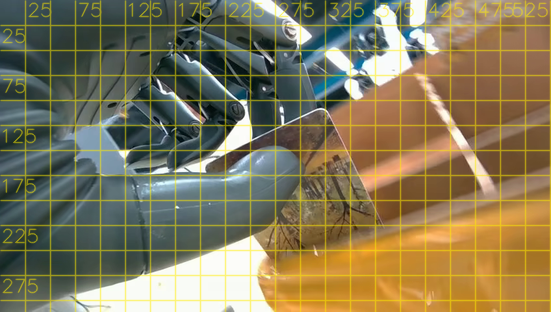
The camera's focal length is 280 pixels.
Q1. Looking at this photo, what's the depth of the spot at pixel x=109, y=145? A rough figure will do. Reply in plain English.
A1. The camera depth at the spot at pixel x=109, y=145 is 60 cm.

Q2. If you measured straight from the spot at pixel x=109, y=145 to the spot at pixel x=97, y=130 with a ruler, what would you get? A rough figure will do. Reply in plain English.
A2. As the crow flies, the spot at pixel x=109, y=145 to the spot at pixel x=97, y=130 is 4 cm.

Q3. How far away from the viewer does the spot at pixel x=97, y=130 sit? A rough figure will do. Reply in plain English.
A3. The photo places the spot at pixel x=97, y=130 at a depth of 60 cm.

